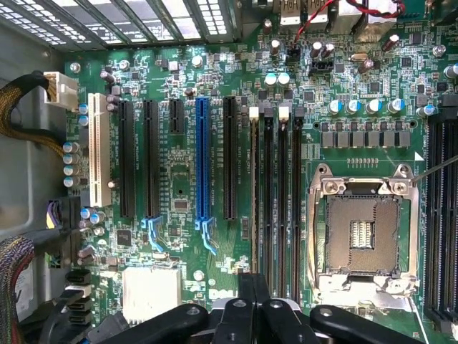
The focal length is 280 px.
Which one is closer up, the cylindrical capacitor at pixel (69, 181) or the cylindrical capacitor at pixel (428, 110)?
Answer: cylindrical capacitor at pixel (428, 110)
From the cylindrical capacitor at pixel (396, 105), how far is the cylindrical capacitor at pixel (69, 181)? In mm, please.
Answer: 249
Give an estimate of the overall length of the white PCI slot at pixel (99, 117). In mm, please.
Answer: 85
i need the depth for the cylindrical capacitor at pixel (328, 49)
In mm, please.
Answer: 193
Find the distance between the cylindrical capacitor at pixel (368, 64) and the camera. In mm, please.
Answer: 190
